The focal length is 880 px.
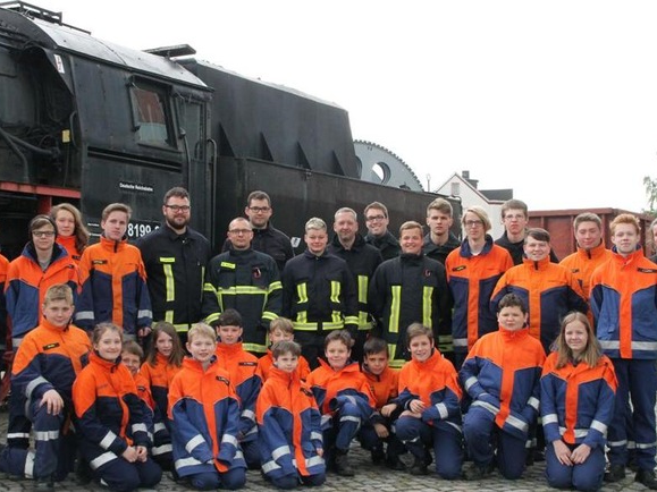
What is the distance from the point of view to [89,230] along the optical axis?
24.1 feet

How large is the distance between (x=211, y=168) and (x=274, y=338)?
3.29 m

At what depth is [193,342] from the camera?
5471 millimetres

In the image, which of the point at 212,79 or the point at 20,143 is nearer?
the point at 20,143

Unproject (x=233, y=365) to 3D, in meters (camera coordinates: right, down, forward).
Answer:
(-0.64, 0.80, 5.89)

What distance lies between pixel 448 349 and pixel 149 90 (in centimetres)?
389

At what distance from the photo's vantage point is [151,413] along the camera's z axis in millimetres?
5507

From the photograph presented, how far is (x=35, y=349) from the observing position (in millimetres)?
5216

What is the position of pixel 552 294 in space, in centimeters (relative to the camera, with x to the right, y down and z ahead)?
(154, 33, 608)

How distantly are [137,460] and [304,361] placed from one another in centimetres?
148

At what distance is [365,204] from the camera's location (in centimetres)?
1074

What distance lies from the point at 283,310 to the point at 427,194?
6.00 meters

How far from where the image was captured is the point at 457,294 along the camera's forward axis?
6453mm

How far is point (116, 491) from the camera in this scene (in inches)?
202

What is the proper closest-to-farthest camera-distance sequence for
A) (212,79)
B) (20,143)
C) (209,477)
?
(209,477), (20,143), (212,79)

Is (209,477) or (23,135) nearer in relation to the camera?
(209,477)

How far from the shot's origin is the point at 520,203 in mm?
6632

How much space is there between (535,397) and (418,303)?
3.59 feet

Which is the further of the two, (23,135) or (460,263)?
(23,135)

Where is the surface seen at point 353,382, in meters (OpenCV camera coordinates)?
(0.17, 0.94, 6.05)

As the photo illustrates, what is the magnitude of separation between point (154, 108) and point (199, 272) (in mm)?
2587

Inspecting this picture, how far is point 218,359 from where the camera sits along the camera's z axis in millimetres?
5805

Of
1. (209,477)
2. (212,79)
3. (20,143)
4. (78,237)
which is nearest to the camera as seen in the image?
(209,477)
